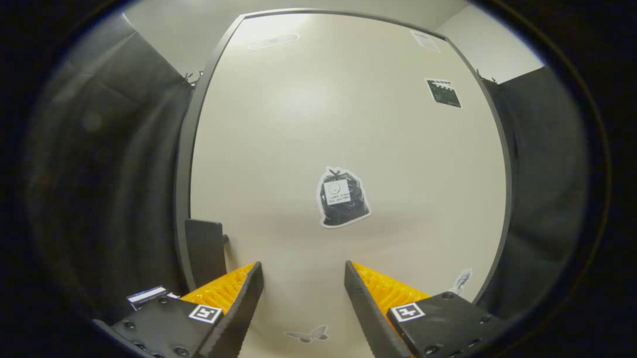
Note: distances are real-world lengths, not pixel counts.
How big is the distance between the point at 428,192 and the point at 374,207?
57mm

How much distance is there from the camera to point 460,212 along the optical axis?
0.496 feet

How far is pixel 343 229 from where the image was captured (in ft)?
0.511

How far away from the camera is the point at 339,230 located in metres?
0.156

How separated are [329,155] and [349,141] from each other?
0.081ft

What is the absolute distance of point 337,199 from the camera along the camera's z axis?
161 millimetres

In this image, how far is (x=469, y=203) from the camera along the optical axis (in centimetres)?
15.2

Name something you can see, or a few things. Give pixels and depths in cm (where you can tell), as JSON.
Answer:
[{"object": "flat cream-coloured shoe cabinet door", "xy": [339, 115], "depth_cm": 17.6}, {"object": "tied bag", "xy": [343, 197], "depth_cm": 16.1}, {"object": "small grey butterfly sticker", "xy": [310, 337]}]

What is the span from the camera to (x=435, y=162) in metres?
0.162

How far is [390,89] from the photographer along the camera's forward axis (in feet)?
0.591

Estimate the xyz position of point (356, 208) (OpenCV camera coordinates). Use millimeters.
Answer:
(33, 28, 158)

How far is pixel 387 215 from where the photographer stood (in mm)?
156

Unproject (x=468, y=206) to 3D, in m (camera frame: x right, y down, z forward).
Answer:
(0.155, 0.029, 0.152)

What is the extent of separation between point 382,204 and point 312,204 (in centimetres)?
6.0

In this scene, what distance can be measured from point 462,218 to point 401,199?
77 millimetres
